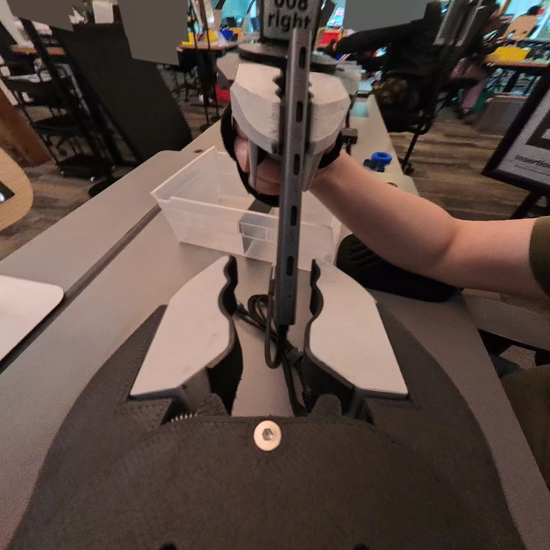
Of the two, the spot at column 512, row 45 and the spot at column 334, row 44, which one is farther back?
A. the spot at column 334, row 44
B. the spot at column 512, row 45

B. the spot at column 512, row 45

I'd like the distance from the camera to the grey hub @ column 288, row 208.
A. 5.5 centimetres
B. 9.5 centimetres
C. 3.2 centimetres

B. 9.5 centimetres

what is distance of the grey table @ column 125, row 285 to the camera
A. 54.3 centimetres
B. 23.9 centimetres
C. 36.1 centimetres

C. 36.1 centimetres

depth of the spot at column 43, row 149
A. 134.1 centimetres
B. 223.3 centimetres

B. 223.3 centimetres

Check whether the spot at column 196, row 472 lies at a greater depth than the spot at column 94, row 262.
A. No
B. Yes

A. No

depth from camera for the spot at column 233, row 350
A. 3.7 centimetres
B. 7.3 centimetres

B. 7.3 centimetres

What is the depth value of the spot at column 459, row 187?
A. 208.8 centimetres
B. 371.0 centimetres

A. 208.8 centimetres

